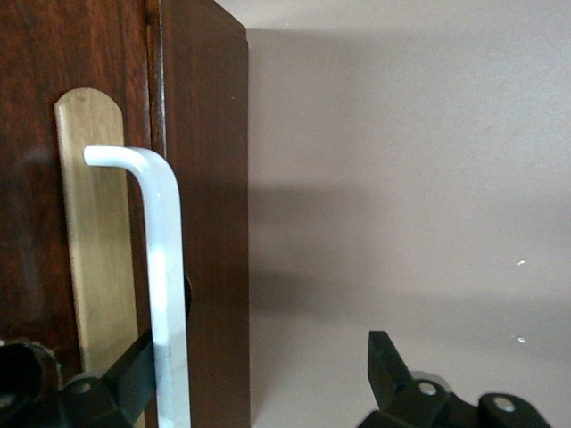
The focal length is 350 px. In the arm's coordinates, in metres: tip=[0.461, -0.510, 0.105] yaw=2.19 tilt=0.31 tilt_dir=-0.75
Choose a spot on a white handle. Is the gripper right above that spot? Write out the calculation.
White handle: at (155, 177)
Going straight down, the gripper lands at: (318, 276)
Offset right in the image ≈ -0.024 m
Offset up in the image ≈ 0.082 m
Image right, in the arm's axes = (cos(yaw), sin(yaw)) = (cos(2.19), sin(2.19)) = (-0.580, 0.814)
Image up, in the arm's axes = (-sin(yaw), cos(yaw)) = (-0.814, -0.580)
Move = offset right * image right + offset up * image up = -0.024 * (-0.580, 0.814) + 0.082 * (-0.814, -0.580) = (-0.053, -0.067) m
Goal = tip + move = (0.461, -0.510) + (-0.053, -0.067) = (0.408, -0.577) m
Length of the move = sqrt((-0.053)^2 + (-0.067)^2) = 0.085 m
Lined up (within 0.02 m)? 0.085 >= 0.02, so no
